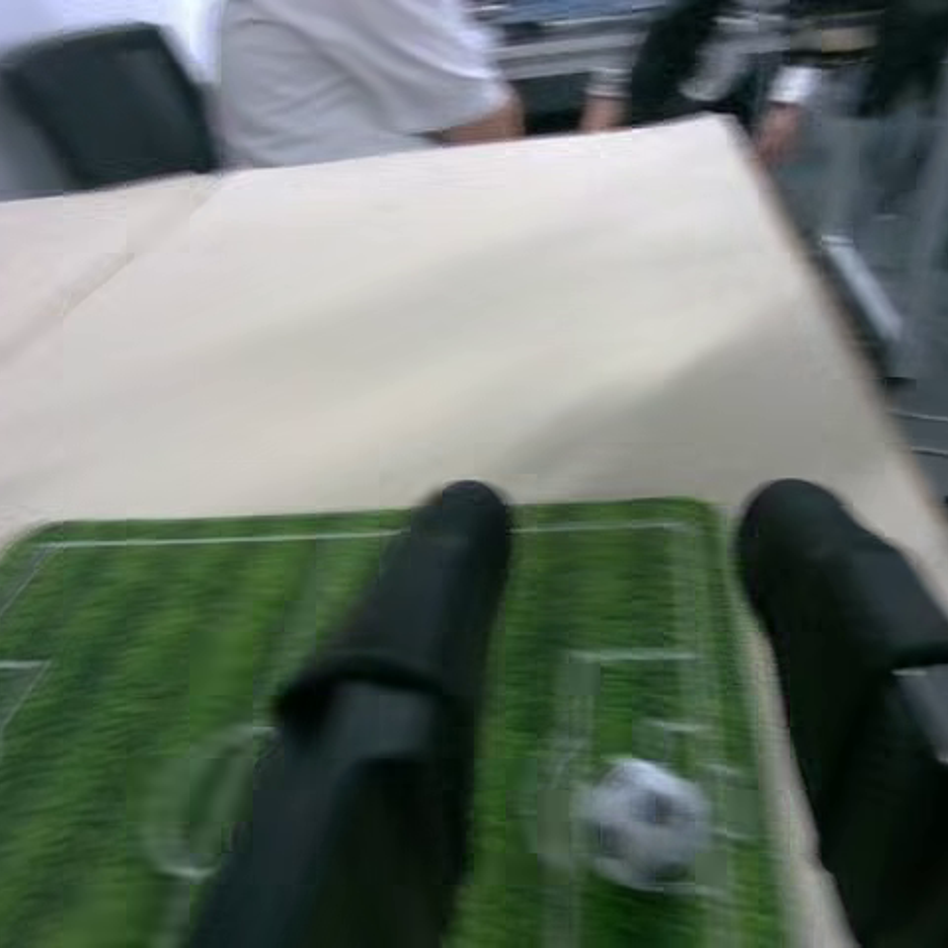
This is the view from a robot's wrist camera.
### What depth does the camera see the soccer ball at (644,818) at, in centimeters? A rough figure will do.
15cm

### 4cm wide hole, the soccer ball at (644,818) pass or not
yes

